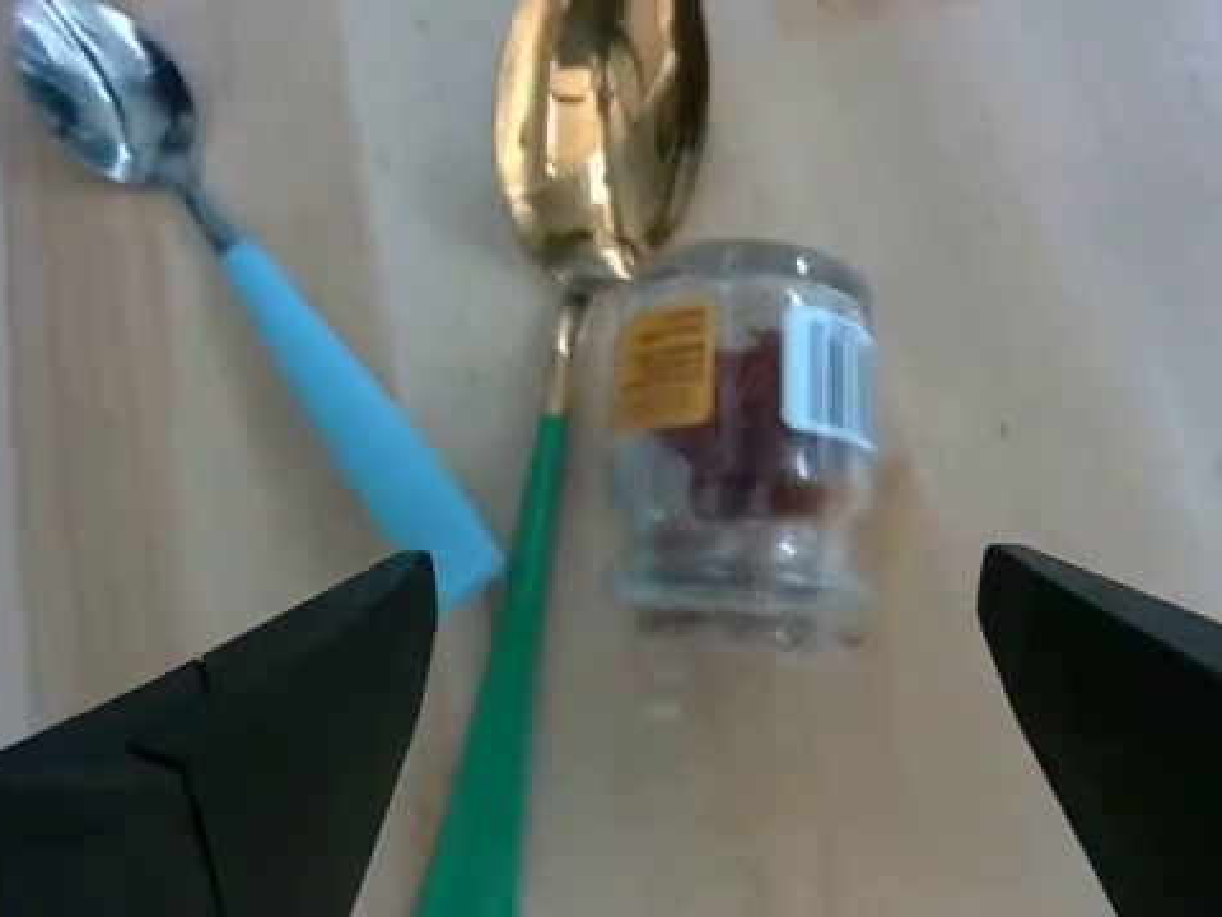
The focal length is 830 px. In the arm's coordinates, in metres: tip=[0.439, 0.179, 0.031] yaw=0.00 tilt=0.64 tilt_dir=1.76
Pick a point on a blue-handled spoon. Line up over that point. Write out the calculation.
Blue-handled spoon: at (357, 413)
Spot straight below the gripper: (730, 595)
Gap right in the picture ≈ -0.067 m
Gap up in the picture ≈ 0.035 m
Picture right, in the arm's axes = (cos(yaw), sin(yaw)) = (cos(0.00), sin(0.00)) = (1.000, 0.000)
Picture up, in the arm's axes = (-sin(yaw), cos(yaw)) = (0.000, 1.000)
Move = gap right × picture right + gap up × picture up = -0.067 × (1.000, 0.000) + 0.035 × (0.000, 1.000) = (-0.067, 0.035) m
Target = tip + move = (0.439, 0.179) + (-0.067, 0.035) = (0.372, 0.214) m
Length of the move = √((-0.067)² + 0.035²) = 0.076 m
Lined up before the move (within 0.02 m)? 0.076 ≥ 0.02, so no
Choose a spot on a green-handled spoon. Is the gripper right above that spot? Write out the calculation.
Green-handled spoon: at (528, 561)
Spot straight below the gripper: (730, 595)
Gap right in the picture ≈ -0.037 m
Gap up in the picture ≈ 0.009 m
Picture right, in the arm's axes = (cos(yaw), sin(yaw)) = (cos(0.00), sin(0.00)) = (1.000, 0.000)
Picture up, in the arm's axes = (-sin(yaw), cos(yaw)) = (0.000, 1.000)
Move = gap right × picture right + gap up × picture up = -0.037 × (1.000, 0.000) + 0.009 × (0.000, 1.000) = (-0.037, 0.009) m
Target = tip + move = (0.439, 0.179) + (-0.037, 0.009) = (0.402, 0.188) m
Length of the move = √((-0.037)² + 0.009²) = 0.038 m
Lined up (within 0.02 m)? 0.038 ≥ 0.02, so no
